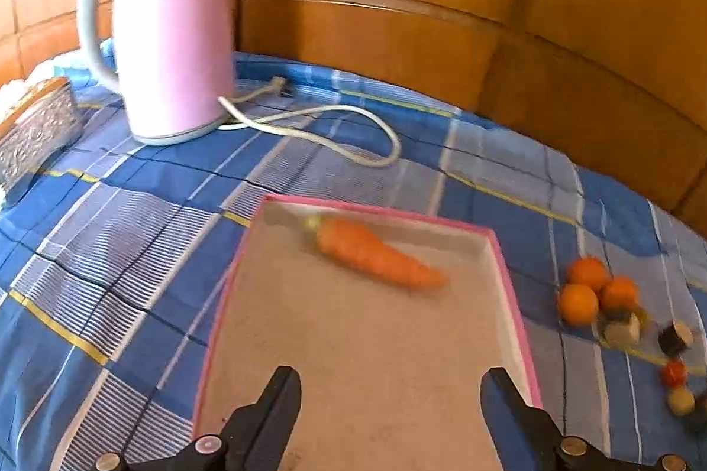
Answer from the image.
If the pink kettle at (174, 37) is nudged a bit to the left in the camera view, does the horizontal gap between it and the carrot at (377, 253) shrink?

No

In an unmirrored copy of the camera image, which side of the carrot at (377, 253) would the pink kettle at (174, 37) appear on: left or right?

Left

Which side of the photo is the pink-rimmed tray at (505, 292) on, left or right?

Right

